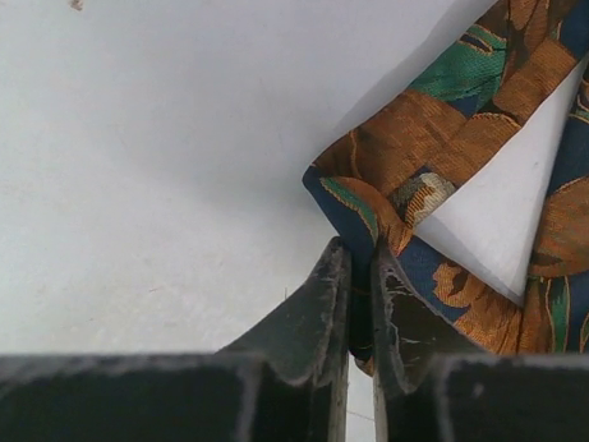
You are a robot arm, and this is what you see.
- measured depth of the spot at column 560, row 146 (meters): 0.166
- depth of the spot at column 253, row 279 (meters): 0.162
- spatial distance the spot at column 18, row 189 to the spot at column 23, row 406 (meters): 0.118
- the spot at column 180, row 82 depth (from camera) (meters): 0.138
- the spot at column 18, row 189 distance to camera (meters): 0.141
